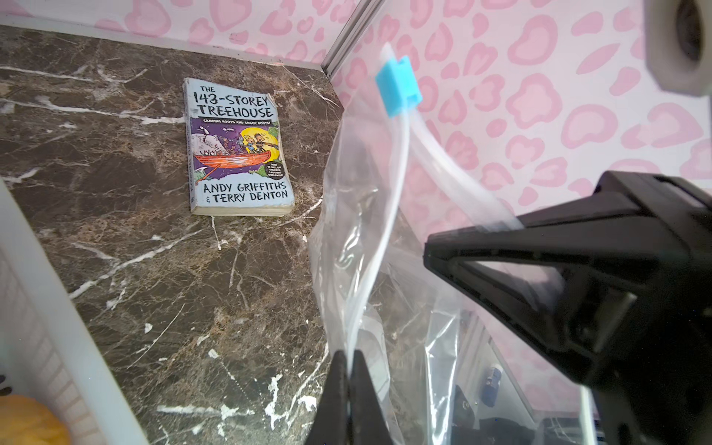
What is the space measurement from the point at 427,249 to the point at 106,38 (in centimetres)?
48.9

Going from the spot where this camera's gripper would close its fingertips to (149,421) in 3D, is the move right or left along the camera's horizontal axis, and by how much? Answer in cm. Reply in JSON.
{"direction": "left", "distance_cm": 17.9}

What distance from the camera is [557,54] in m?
0.430

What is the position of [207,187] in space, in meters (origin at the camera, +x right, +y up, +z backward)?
(-0.178, 0.041, -0.317)

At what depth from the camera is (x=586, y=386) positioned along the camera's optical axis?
101 mm

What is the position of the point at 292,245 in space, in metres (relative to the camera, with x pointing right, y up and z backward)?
(-0.084, -0.034, -0.387)

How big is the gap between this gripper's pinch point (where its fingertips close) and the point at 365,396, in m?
0.027

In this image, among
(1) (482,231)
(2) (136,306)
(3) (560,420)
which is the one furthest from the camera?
(3) (560,420)

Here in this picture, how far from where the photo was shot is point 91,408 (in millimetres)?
142

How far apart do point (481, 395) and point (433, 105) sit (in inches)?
23.88

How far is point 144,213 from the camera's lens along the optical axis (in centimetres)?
28.4

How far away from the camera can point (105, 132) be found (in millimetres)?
290

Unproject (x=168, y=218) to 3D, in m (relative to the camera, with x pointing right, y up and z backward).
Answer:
(-0.212, 0.004, -0.297)

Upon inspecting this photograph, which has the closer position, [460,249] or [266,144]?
[460,249]

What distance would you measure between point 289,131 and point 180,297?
0.323m

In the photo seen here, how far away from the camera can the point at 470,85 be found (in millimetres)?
519

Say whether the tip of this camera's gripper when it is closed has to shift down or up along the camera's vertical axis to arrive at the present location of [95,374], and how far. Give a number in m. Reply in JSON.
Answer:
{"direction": "down", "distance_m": 0.034}

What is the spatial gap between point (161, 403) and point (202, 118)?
0.320 meters

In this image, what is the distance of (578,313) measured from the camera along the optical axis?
100mm

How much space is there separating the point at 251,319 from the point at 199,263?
3.52 inches

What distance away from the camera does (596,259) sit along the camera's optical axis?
0.287ft

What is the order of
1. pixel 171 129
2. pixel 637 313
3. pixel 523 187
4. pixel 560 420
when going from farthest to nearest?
pixel 560 420 > pixel 523 187 > pixel 171 129 > pixel 637 313

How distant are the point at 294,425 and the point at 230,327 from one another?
0.134 metres

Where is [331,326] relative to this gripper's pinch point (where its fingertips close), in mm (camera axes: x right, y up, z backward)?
(-6, 9, -14)

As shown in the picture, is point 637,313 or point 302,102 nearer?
point 637,313

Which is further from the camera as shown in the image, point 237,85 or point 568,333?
point 237,85

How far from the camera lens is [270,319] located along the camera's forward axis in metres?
0.326
